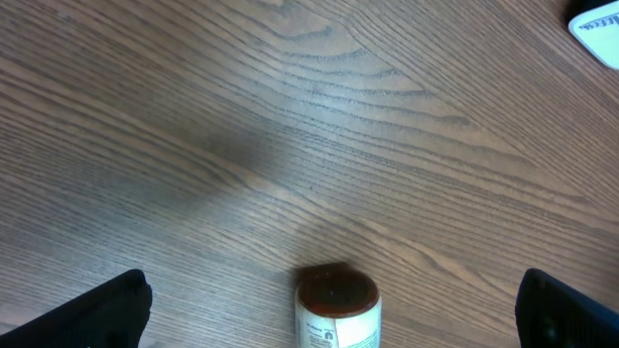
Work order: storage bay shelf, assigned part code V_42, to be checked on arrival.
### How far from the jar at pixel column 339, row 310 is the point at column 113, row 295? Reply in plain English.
The segment joining the point at column 113, row 295 and the jar at pixel column 339, row 310 has a length of 17.8 cm.

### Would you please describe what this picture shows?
A brown wood-grain surface is seen from above, with a pale-labelled container with a dark reddish-brown top near the bottom, part of a white and black object in the top right corner, and dark gripper fingers at the lower edges.

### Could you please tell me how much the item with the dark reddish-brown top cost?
The photo can't show that.

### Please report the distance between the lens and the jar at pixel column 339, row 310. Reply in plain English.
The camera is separated from the jar at pixel column 339, row 310 by 23.0 cm.

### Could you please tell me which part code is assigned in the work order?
The assigned part code is V_42.

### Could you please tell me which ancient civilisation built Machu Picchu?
Machu Picchu was built by the Inca civilisation.

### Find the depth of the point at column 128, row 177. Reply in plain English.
The point at column 128, row 177 appears at a camera distance of 23.2 cm.

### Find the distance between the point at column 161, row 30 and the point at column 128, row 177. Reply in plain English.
A straight line from the point at column 161, row 30 to the point at column 128, row 177 would be 10.3 cm long.

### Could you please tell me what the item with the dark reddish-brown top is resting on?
A wood-grain surface.

